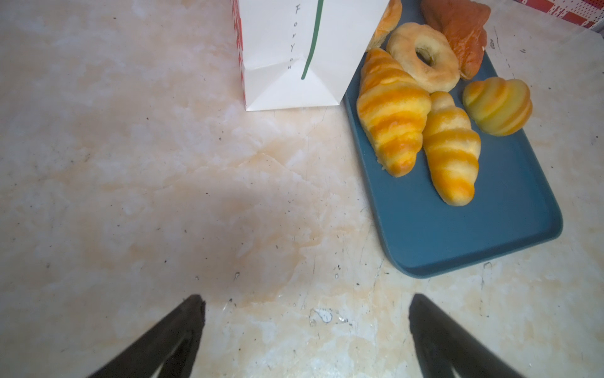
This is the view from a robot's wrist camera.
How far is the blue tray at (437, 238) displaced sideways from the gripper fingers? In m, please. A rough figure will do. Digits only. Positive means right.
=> 0.15
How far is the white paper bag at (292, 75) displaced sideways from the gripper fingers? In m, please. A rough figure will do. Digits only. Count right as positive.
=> -0.01
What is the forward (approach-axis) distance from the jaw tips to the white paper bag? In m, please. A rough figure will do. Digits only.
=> 0.15
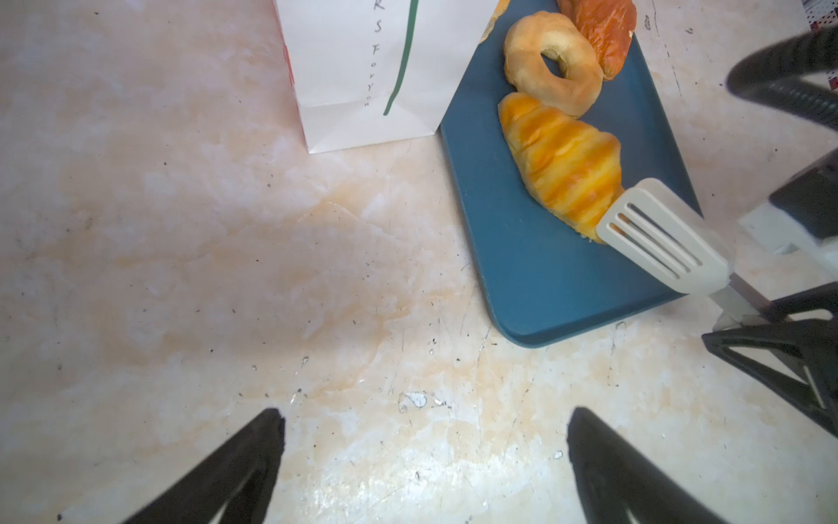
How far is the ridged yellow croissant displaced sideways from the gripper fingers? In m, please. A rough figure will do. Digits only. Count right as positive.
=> 0.12
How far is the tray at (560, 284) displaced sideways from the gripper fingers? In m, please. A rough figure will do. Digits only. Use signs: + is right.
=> 0.12
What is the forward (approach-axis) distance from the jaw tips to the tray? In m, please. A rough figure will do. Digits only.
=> 0.16
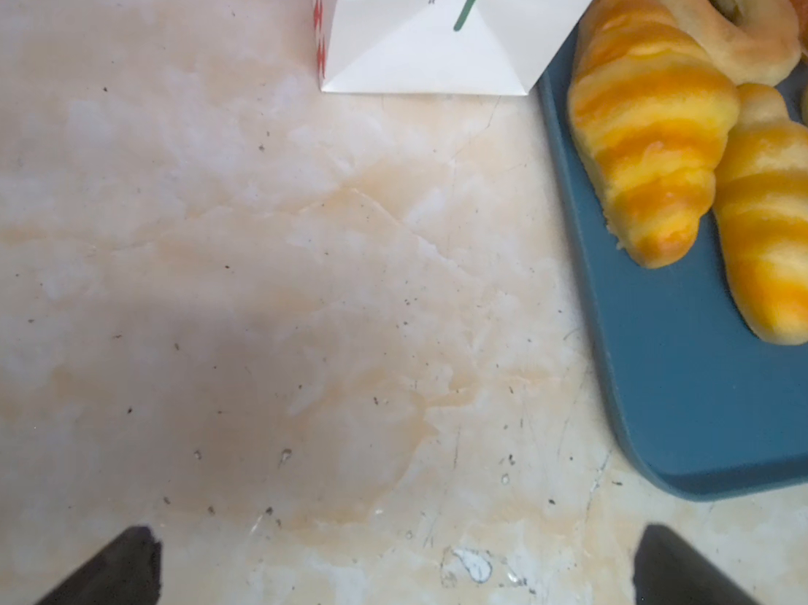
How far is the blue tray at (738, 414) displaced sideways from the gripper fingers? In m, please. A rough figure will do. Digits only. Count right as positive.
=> 0.17
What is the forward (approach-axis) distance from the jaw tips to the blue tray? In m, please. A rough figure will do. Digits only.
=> 0.12
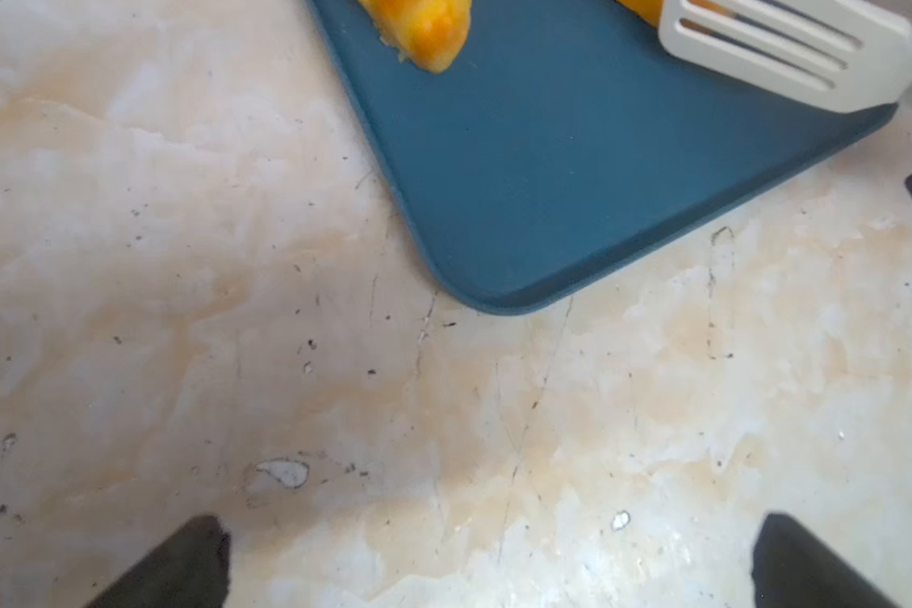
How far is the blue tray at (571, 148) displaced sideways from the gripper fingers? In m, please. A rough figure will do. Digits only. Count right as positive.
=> 0.04
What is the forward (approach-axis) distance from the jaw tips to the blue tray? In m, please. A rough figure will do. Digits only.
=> 0.17
